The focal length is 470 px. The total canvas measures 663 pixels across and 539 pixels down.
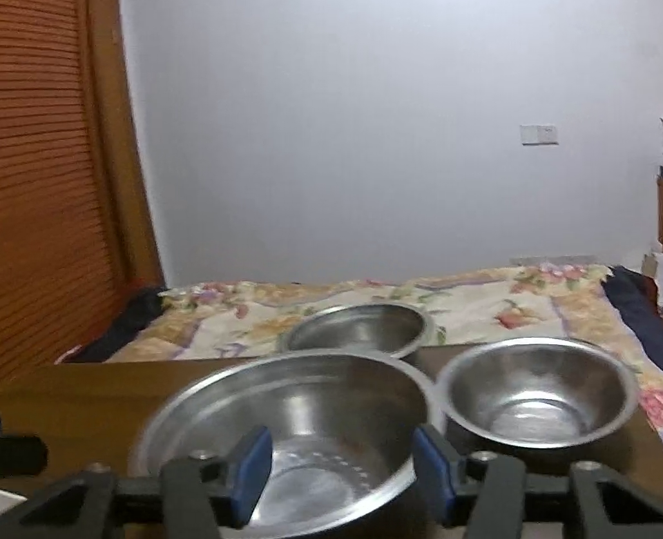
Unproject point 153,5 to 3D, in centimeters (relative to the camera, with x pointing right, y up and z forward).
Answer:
(-95.2, 144.3, 215.8)

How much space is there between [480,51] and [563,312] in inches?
53.13

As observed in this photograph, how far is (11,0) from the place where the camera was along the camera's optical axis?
926 mm

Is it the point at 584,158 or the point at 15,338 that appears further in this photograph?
the point at 584,158

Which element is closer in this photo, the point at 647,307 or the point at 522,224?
the point at 647,307

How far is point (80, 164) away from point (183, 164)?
1.117m

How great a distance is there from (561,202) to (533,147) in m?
0.281

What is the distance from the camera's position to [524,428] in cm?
29.3

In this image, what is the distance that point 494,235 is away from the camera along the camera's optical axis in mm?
2122

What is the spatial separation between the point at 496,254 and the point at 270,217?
1.103 meters

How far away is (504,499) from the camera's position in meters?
0.075

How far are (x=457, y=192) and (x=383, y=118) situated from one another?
1.559ft

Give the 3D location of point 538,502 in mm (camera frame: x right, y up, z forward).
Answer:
(41, -45, 79)

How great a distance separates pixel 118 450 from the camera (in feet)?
1.121

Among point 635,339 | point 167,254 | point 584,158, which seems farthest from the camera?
point 167,254

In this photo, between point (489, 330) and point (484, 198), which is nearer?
point (489, 330)

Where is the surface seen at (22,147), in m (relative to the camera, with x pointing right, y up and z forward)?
(-0.810, 0.342, 1.036)

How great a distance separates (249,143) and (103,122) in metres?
0.984

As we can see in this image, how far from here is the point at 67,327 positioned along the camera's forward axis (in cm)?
118.7

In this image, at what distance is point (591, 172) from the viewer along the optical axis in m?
1.927

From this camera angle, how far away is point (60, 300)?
1.166 m

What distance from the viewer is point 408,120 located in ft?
6.788

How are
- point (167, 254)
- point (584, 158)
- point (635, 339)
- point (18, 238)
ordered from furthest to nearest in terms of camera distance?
point (167, 254) → point (584, 158) → point (18, 238) → point (635, 339)
